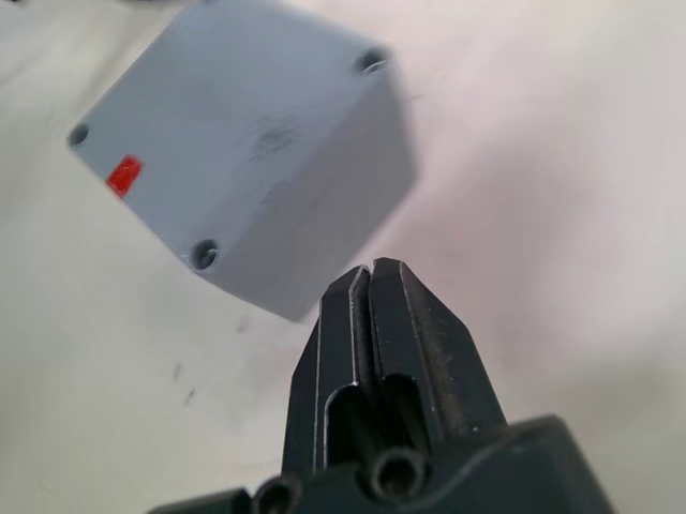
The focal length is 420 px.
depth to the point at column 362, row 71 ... 10.4cm.
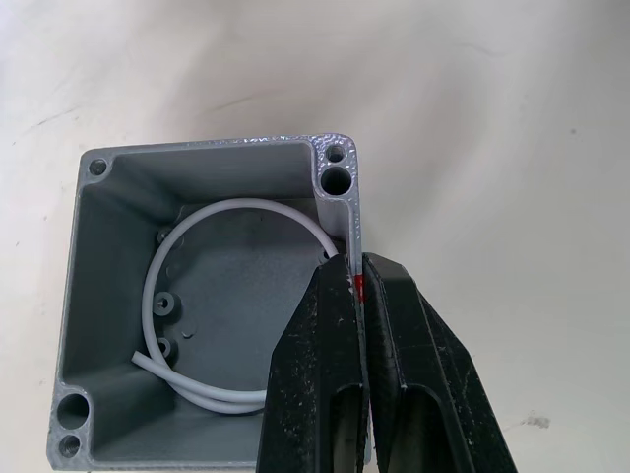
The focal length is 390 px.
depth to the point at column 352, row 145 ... 9.3cm.
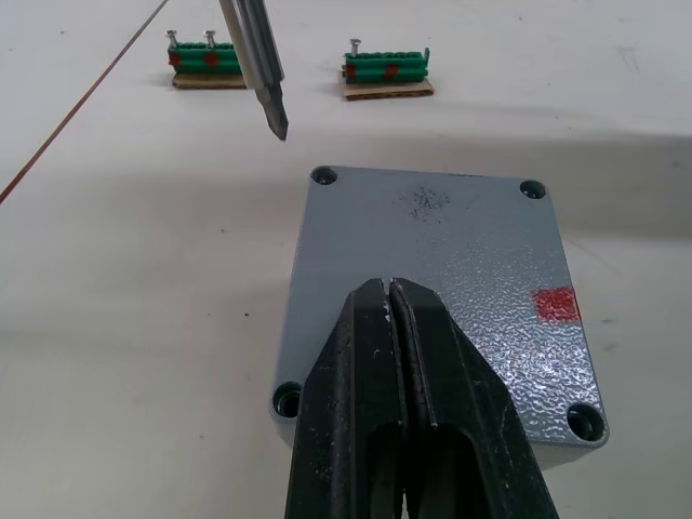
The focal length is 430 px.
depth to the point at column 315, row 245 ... 11.2cm.
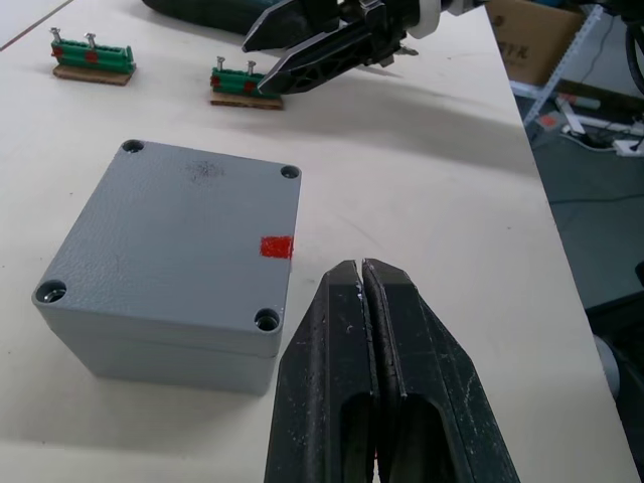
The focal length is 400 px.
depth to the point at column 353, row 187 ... 24.1cm.
